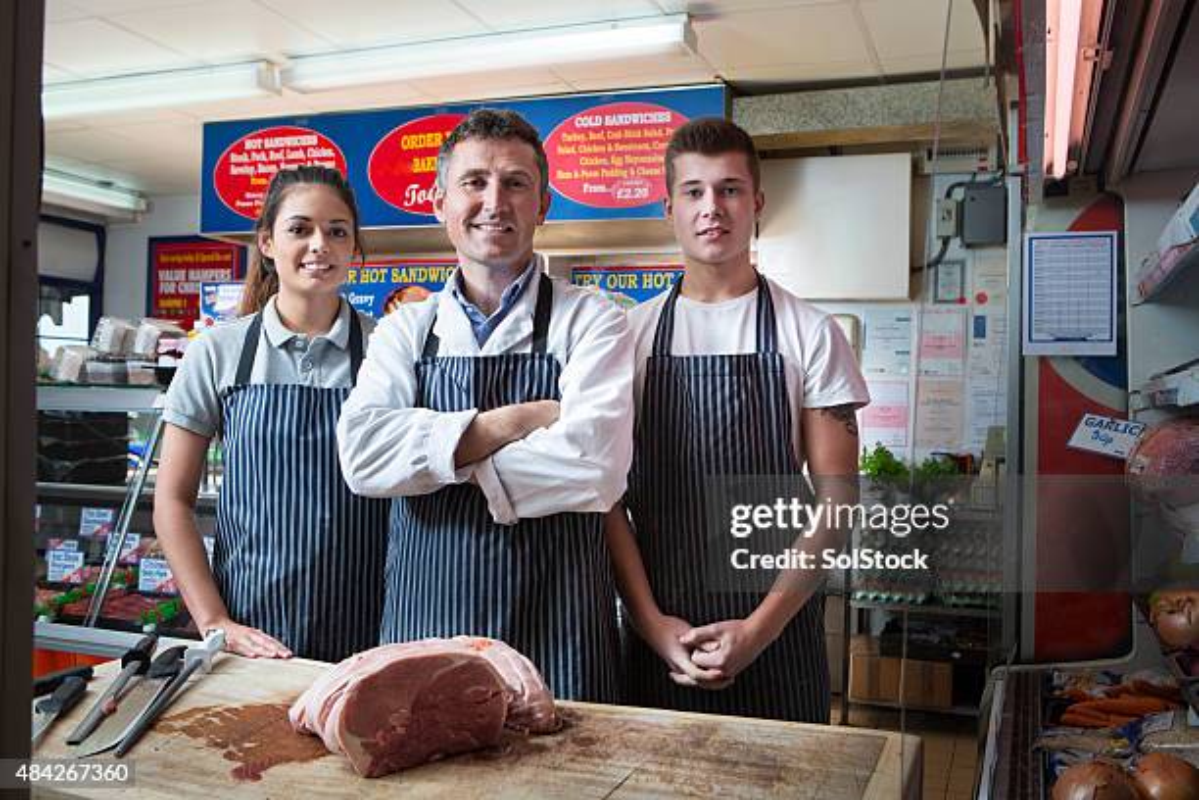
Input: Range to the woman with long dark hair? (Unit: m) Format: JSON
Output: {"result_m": 2.79}
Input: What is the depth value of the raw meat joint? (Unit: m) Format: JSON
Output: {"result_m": 2.27}
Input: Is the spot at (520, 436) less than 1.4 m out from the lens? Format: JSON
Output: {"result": false}
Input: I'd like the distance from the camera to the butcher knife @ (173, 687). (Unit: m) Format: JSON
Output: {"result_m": 2.42}
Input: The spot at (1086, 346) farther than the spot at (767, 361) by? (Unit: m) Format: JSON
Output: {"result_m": 0.87}
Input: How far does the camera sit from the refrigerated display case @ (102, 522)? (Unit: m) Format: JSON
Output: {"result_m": 3.76}
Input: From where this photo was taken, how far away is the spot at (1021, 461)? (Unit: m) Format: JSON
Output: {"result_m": 3.72}
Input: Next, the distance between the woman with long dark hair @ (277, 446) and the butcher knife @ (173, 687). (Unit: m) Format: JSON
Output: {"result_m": 0.52}
